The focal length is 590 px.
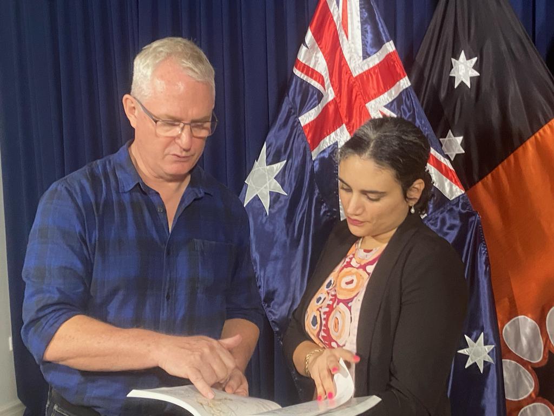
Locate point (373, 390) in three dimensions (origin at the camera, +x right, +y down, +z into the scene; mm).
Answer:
(228, 434, 1391)

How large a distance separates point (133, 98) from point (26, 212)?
1.39 m

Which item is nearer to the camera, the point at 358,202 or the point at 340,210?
the point at 358,202

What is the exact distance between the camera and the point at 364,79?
183 centimetres

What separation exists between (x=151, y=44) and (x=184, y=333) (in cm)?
77

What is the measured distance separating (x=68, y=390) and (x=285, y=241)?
77 centimetres

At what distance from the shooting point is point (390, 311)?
1.42 meters

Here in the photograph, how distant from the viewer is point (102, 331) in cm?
136

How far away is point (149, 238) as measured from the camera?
157 centimetres

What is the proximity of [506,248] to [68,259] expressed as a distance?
4.17ft

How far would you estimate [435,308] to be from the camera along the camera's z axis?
1396mm

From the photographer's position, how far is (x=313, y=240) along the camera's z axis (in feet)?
6.12

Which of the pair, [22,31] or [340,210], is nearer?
[340,210]

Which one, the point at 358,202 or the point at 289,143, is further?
the point at 289,143

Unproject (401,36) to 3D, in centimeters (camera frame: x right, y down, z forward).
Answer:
(46, -64, 219)

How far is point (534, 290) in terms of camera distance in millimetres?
1761

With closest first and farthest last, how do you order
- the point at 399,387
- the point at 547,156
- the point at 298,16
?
the point at 399,387 < the point at 547,156 < the point at 298,16

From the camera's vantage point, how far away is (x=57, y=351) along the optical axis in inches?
53.7

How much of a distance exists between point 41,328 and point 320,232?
87 cm

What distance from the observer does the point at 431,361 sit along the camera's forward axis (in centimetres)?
138

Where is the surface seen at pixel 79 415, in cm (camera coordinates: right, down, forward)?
(-51, 53, 150)

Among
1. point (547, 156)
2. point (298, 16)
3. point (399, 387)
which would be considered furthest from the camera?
point (298, 16)

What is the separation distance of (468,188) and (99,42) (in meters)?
1.64
